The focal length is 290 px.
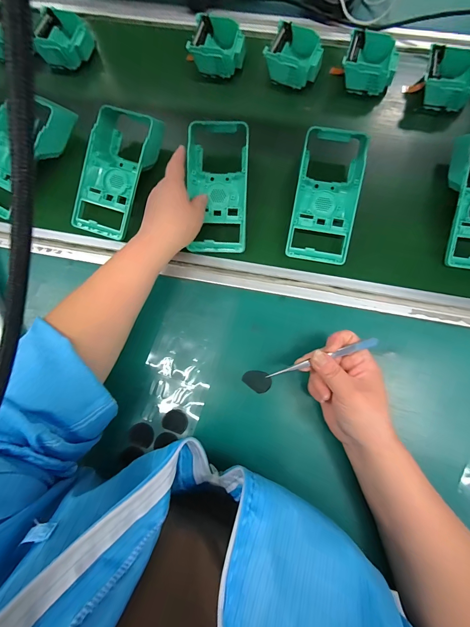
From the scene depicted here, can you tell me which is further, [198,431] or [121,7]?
[121,7]

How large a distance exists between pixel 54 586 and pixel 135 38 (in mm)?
638

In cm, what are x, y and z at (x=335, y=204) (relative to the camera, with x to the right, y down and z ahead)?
(13.8, -14.9, 39.2)

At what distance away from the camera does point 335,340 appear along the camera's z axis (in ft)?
0.980

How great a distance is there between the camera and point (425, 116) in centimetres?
44.8

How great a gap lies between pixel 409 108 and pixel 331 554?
593mm

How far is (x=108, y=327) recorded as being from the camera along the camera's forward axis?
0.299 metres

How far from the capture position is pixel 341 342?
0.301 metres

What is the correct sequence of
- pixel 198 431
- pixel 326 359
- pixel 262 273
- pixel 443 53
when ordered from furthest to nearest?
pixel 443 53 → pixel 262 273 → pixel 198 431 → pixel 326 359

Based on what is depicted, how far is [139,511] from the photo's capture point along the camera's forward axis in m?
0.200

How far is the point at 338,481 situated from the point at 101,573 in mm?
256

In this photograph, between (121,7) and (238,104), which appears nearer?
(238,104)

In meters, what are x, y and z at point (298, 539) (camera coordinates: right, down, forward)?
(0.045, 0.161, 0.204)

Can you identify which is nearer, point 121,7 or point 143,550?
point 143,550

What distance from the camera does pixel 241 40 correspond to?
0.449 meters

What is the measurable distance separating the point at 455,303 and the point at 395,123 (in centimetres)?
30.6

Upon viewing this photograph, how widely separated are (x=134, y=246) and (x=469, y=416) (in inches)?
17.08

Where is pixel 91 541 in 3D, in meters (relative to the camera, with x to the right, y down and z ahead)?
(-0.091, 0.145, 0.183)

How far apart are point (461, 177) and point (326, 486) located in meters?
0.424

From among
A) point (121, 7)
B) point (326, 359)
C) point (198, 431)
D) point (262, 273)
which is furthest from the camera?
point (121, 7)

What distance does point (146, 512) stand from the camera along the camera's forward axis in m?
0.201

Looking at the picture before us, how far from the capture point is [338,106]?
0.455m

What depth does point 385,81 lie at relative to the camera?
431mm
